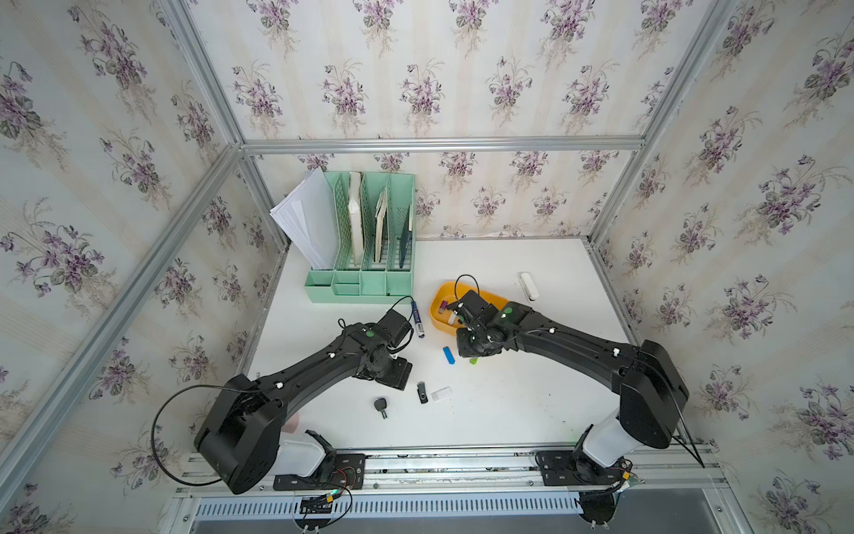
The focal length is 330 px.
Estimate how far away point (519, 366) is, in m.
0.913
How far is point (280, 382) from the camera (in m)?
0.456
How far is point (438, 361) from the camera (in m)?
0.921
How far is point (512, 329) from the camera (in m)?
0.576
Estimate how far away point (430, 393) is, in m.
0.865
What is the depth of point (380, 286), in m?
1.042
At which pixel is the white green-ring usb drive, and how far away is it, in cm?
(428, 370), 90.7 cm
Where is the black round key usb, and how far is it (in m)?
(380, 404), 0.815 m
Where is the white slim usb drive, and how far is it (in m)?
(468, 386), 0.882 m
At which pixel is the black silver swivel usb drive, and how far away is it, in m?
(421, 387), 0.873 m
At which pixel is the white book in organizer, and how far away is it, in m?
(357, 253), 1.075 m
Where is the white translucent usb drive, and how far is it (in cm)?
(443, 392), 86.7 cm
